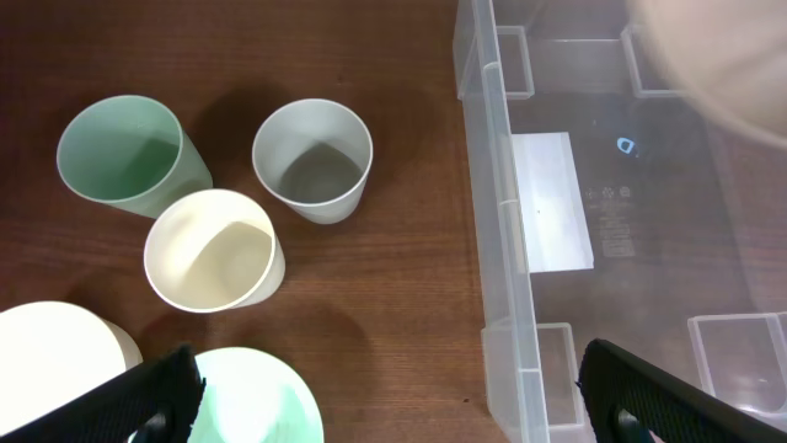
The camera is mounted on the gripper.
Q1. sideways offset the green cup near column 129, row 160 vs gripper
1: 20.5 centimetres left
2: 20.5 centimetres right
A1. 1

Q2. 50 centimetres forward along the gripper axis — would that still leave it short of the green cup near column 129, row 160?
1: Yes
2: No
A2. 2

